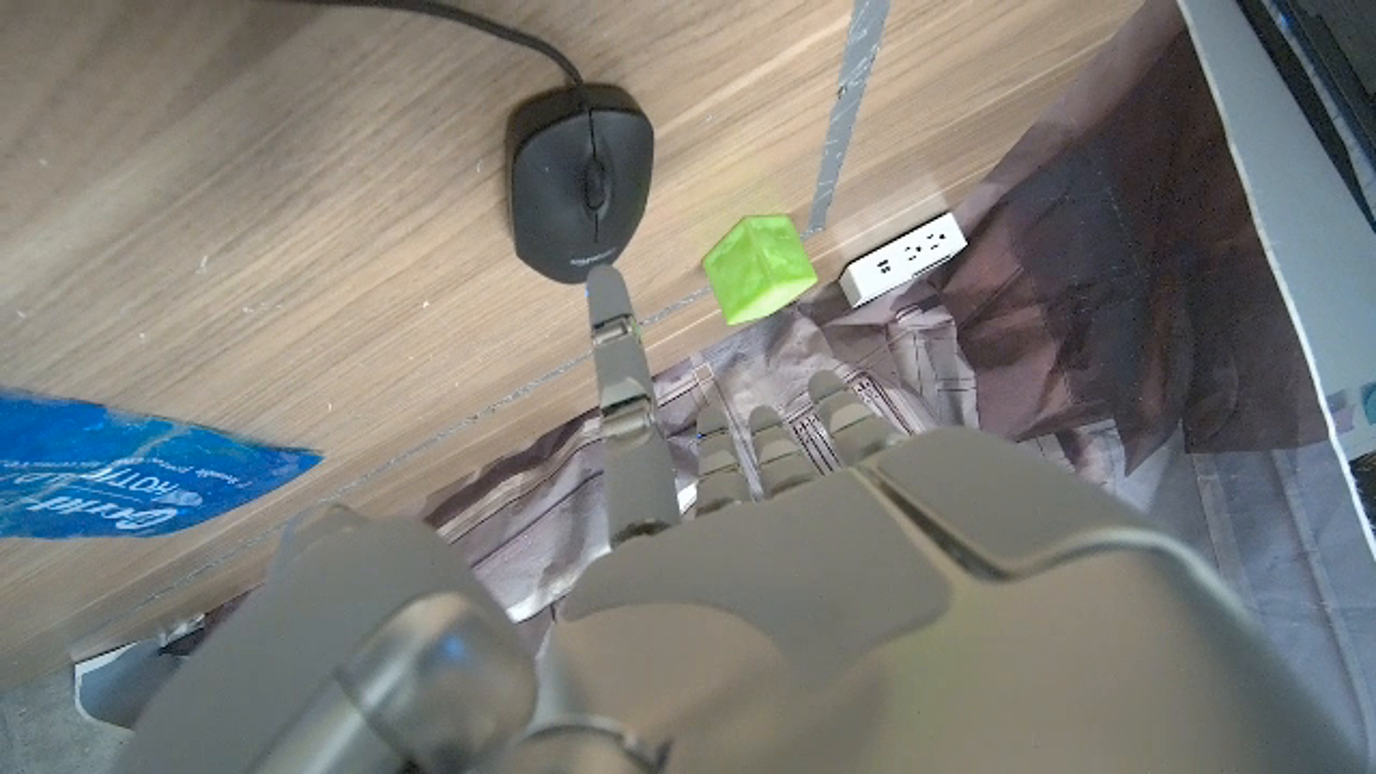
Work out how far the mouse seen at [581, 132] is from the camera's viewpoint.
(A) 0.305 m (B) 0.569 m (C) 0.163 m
(C)
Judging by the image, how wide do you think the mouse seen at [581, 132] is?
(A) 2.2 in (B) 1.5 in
(A)
